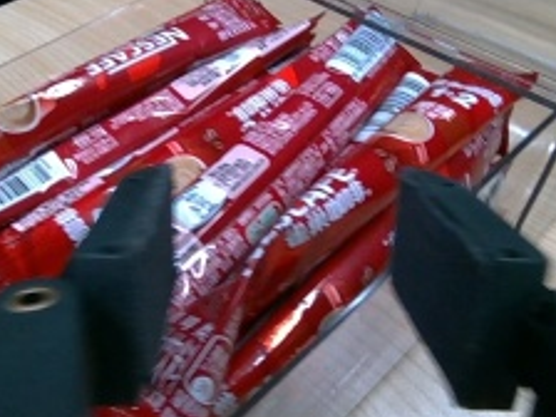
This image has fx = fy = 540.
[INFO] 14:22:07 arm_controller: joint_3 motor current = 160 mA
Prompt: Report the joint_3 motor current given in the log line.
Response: The joint_3 motor current is 160 mA.

Prompt: Need to know if the point at <187, 333> is further from the camera than the point at <527, 93>.
Response: no

Prompt: For this image, determine the depth of the point at <520, 207>. Give it in mm.
Response: 179

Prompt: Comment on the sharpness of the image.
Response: Slightly blurry and low resolution.

Prompt: dist the sachets at <237, 105> to the point at <527, 93>? Give it in mm.
Response: 82

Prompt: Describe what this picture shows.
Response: A pair of dark gripper fingers is positioned over a clear container holding many red Nescafe stick sachets on a light wooden surface.

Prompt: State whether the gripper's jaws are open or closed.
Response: The gripper's jaws are open.

